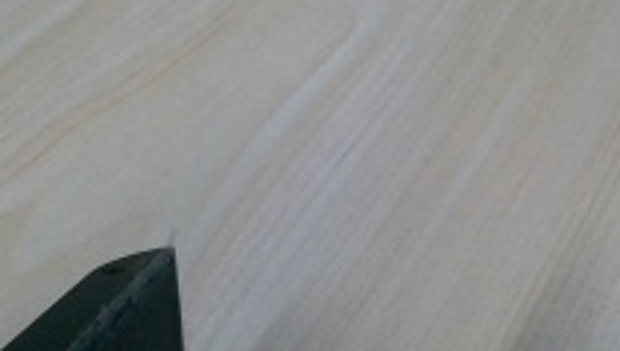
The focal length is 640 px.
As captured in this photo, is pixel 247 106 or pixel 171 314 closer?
pixel 171 314

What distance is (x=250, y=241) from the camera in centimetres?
13.1

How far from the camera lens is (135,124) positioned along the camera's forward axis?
147mm

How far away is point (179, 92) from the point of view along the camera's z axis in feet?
0.498

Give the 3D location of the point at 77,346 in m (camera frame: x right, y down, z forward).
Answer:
(-0.025, 0.019, 0.069)

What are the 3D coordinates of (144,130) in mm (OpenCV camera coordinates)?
(-36, -10, 146)

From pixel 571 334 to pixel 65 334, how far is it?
3.64 inches

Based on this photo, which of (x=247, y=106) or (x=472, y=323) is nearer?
(x=472, y=323)

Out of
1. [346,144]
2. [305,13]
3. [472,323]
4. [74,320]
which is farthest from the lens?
[305,13]

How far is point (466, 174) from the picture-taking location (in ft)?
0.455

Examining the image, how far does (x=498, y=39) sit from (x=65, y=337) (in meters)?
0.128

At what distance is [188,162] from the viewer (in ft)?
0.463

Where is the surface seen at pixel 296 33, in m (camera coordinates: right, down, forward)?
(-0.003, -0.035, 0.162)

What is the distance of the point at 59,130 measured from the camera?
146 millimetres

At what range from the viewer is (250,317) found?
0.399 ft

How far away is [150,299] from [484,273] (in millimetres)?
69

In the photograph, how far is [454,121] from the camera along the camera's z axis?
147 millimetres

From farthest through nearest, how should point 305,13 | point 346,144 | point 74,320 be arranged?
point 305,13 > point 346,144 > point 74,320

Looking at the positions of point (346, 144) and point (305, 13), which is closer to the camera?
point (346, 144)

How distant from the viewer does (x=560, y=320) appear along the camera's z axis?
0.392ft

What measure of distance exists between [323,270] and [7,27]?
99 mm

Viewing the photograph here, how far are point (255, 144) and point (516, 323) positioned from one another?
0.222 feet

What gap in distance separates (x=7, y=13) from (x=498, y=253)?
13.1cm
